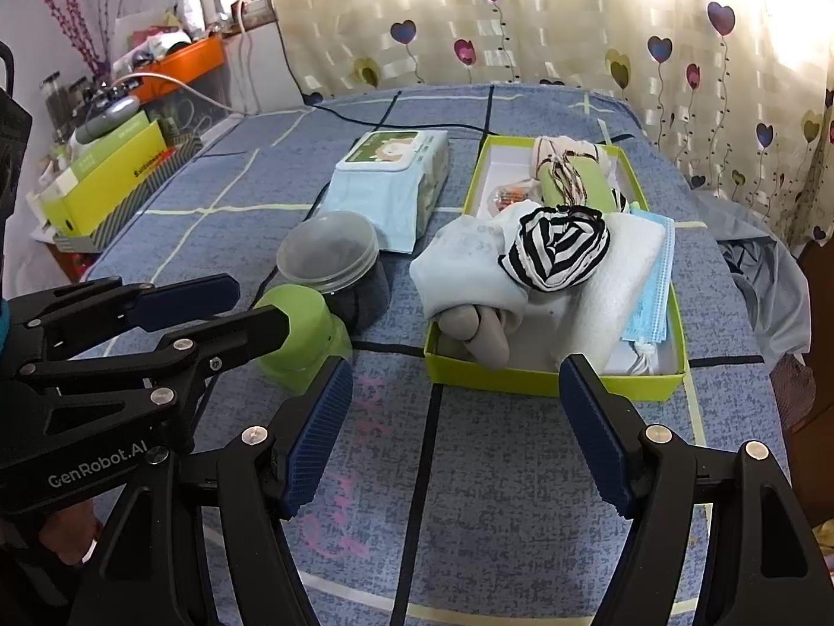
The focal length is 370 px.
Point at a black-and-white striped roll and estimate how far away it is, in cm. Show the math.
Location: (561, 245)
Edges: (520, 225), (596, 268)
Apparent size = sqrt((596 - 520)^2 + (268 - 225)^2) = 87 px
True size: about 5.1 cm
Distance from the camera = focal length * true size / apparent size = 370 * 5.1 / 87 = 21.7 cm
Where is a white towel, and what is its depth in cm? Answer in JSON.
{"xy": [597, 315], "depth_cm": 19.1}
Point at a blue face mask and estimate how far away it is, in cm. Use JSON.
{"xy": [647, 323], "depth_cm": 20.5}
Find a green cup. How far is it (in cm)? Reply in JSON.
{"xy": [317, 334], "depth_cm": 18.2}
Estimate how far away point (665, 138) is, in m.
0.580
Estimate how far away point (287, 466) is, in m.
0.066
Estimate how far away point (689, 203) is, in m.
0.328
